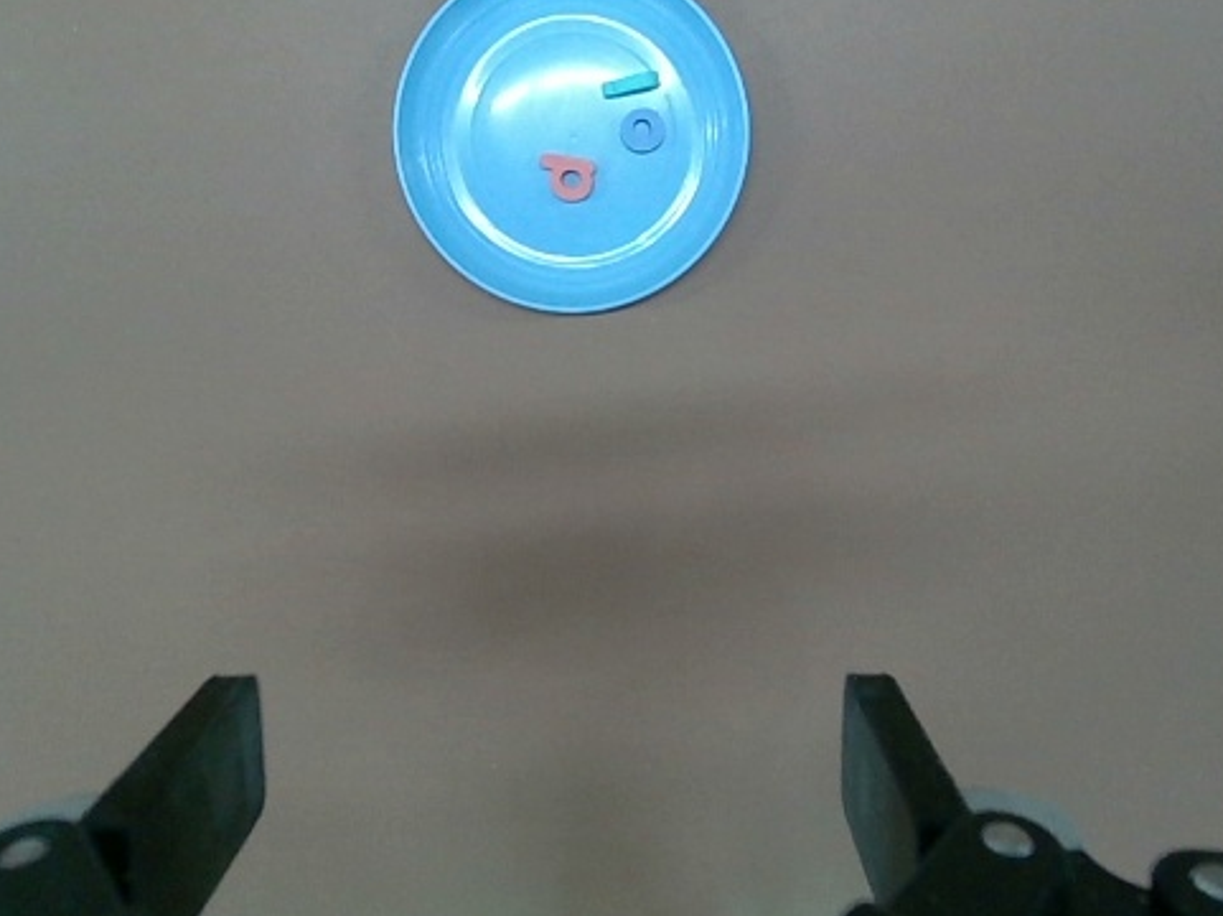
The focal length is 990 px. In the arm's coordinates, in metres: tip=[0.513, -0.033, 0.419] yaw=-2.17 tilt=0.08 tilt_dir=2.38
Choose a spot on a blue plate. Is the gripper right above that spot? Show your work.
Blue plate: pixel (486, 227)
Where the gripper would land: (610, 307)
Gap right in the image ≈ -0.070 m
Gap up in the image ≈ 0.049 m
Image right, in the arm's axes = (cos(yaw), sin(yaw)) = (cos(-2.17), sin(-2.17)) = (-0.564, -0.826)
Image up, in the arm's axes = (-sin(yaw), cos(yaw)) = (0.826, -0.564)
Move = gap right · image right + gap up · image up = -0.070 · (-0.564, -0.826) + 0.049 · (0.826, -0.564) = (0.080, 0.030) m
New position = tip + move = (0.513, -0.033) + (0.080, 0.030) = (0.593, -0.003) m
Length of the move = √(0.080² + 0.030²) = 0.085 m
Lined up (within 0.02 m)? 0.085 ≥ 0.02, so no
